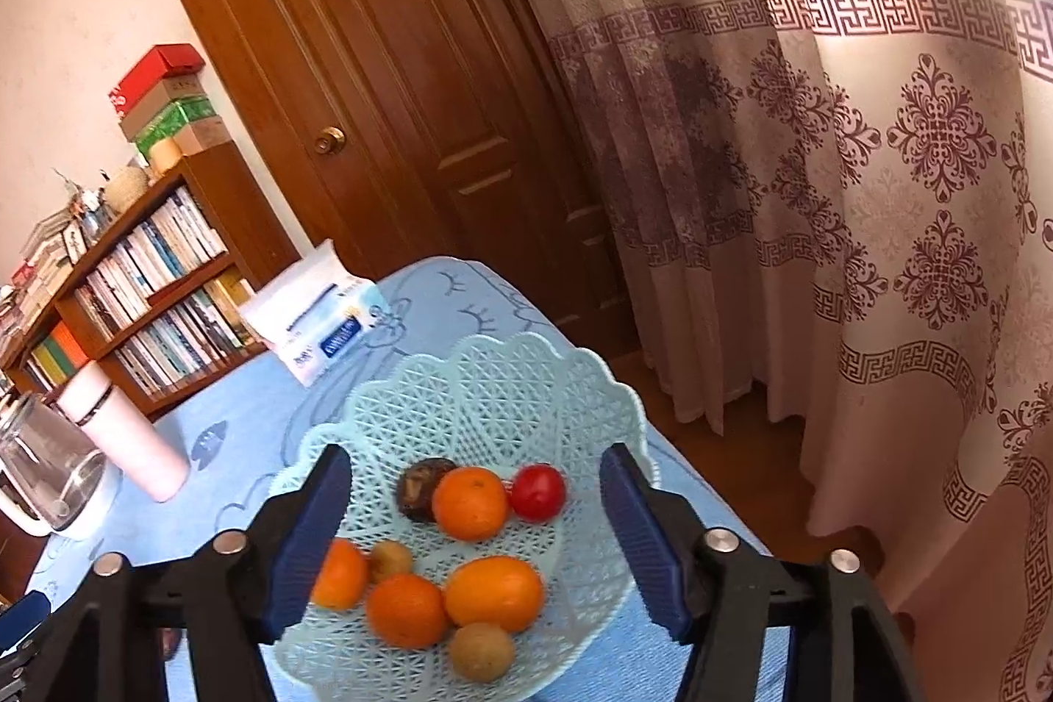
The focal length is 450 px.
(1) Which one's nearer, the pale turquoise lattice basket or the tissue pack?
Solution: Depth-wise, of the pale turquoise lattice basket and the tissue pack, the nearer is the pale turquoise lattice basket.
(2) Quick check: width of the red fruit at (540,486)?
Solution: In reality, the red fruit at (540,486) is 2.8 centimetres wide.
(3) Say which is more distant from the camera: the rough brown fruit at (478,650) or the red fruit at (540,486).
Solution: Between the rough brown fruit at (478,650) and the red fruit at (540,486), the more distant from the lens is the red fruit.
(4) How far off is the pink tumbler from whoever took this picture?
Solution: The z-distance from the camera to the pink tumbler is 32.2 centimetres.
